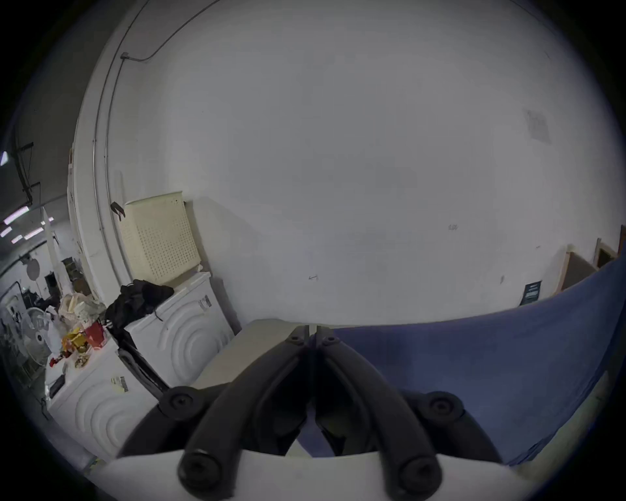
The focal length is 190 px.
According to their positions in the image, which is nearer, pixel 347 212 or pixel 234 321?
pixel 347 212

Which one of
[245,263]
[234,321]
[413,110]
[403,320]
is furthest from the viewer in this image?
[234,321]

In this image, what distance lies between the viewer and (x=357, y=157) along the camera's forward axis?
0.644 meters

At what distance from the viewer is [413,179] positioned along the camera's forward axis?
60.9 cm

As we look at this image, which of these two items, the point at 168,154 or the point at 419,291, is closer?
the point at 419,291

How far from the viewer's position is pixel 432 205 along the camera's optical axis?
0.617m

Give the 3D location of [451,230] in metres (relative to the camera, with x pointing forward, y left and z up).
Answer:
(0.620, -0.567, 0.084)

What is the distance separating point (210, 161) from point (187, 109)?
483mm

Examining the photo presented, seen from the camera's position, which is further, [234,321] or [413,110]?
[234,321]

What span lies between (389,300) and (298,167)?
28.59 inches

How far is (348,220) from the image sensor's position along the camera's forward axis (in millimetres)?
743

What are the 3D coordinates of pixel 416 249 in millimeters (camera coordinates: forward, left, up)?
(691, -428, 9)

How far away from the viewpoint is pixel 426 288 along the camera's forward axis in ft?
2.387

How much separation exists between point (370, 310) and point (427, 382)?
1.458ft

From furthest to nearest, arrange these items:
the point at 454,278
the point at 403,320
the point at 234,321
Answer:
the point at 234,321 → the point at 403,320 → the point at 454,278

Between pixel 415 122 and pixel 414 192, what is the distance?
0.930 feet

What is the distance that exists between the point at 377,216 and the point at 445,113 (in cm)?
53.6

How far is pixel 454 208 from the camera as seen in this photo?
589mm

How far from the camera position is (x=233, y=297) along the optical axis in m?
1.143

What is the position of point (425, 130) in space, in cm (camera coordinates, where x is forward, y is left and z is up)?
(52.3, -43.0, 46.2)

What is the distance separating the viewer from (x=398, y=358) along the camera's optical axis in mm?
619

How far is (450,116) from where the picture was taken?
1.517 feet

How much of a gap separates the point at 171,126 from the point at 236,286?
1.240m
